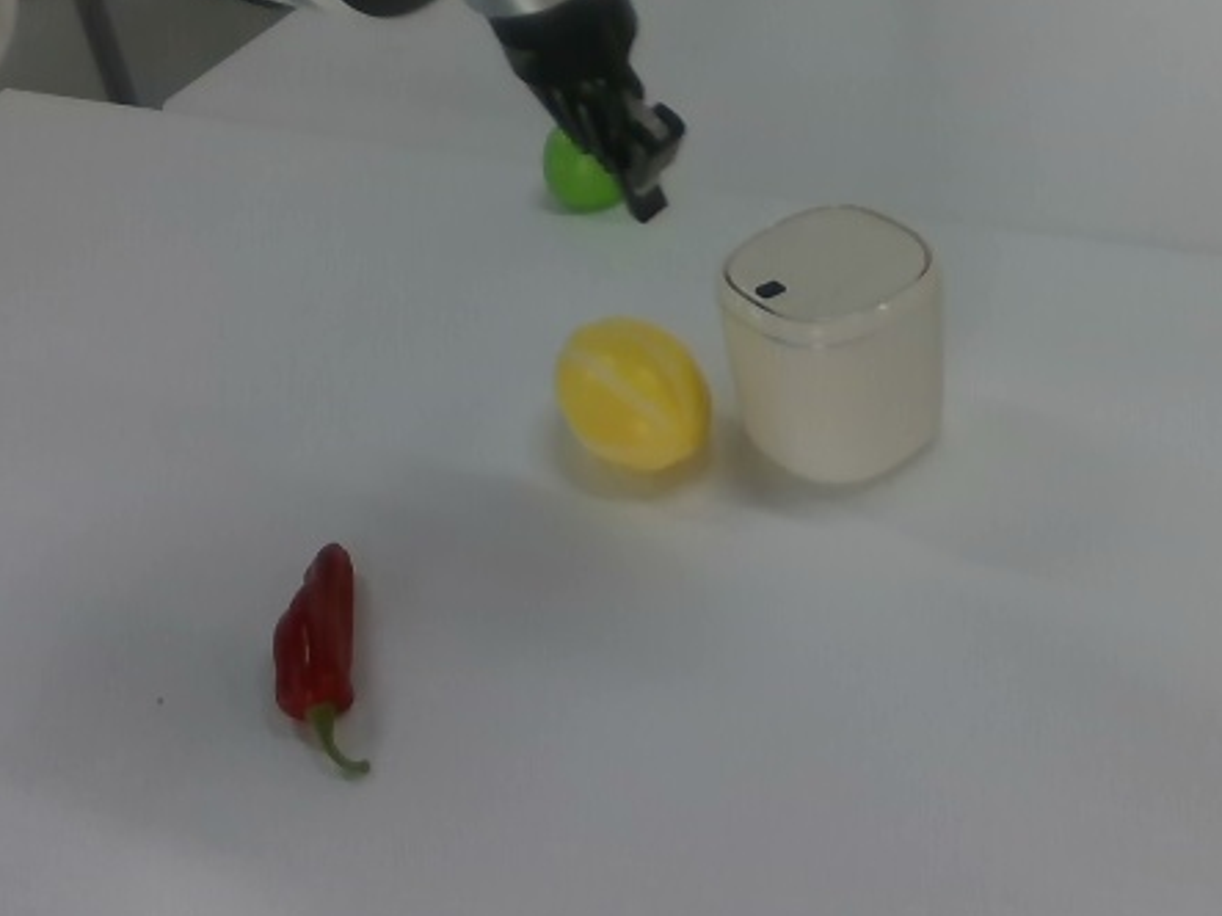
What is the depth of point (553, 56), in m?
0.873
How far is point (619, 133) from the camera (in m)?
0.924
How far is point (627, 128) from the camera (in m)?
0.923
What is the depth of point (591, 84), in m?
0.900
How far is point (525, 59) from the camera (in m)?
0.880
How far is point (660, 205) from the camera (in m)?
0.982
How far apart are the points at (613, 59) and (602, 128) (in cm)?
5.3
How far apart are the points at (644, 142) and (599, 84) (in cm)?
3.9
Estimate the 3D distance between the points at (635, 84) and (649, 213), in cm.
10.5
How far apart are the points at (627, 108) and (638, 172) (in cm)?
4.3
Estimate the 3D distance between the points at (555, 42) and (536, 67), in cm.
2.1
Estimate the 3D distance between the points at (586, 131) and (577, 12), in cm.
10.4
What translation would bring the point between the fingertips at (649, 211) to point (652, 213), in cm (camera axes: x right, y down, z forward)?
0.2, 0.2, -1.7
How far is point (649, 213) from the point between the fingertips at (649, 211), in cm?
1.9
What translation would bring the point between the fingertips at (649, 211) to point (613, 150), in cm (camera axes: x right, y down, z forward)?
-1.9, -3.2, -5.9
